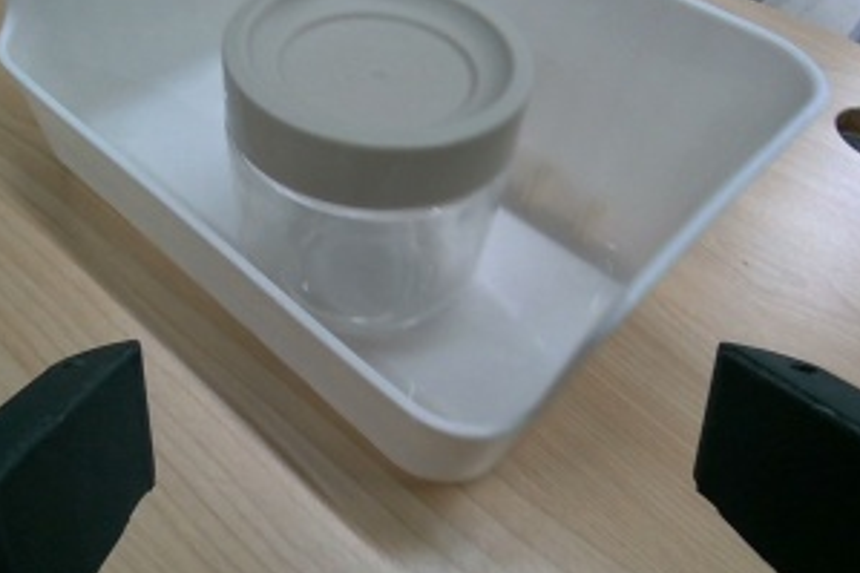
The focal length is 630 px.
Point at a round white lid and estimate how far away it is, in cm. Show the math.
Location: (378, 76)
Edge pixels: (228, 97), (524, 97)
Apparent size = 524 − 228 = 296 px
Real size ≈ 7.1 cm
Depth = focal length × real size ÷ apparent size = 630 × 7.1 ÷ 296 = 15.1 cm
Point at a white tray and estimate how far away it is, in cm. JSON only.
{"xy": [674, 96], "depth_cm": 19.9}
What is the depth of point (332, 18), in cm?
17.4
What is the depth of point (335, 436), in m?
0.195
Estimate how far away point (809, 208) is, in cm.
27.3
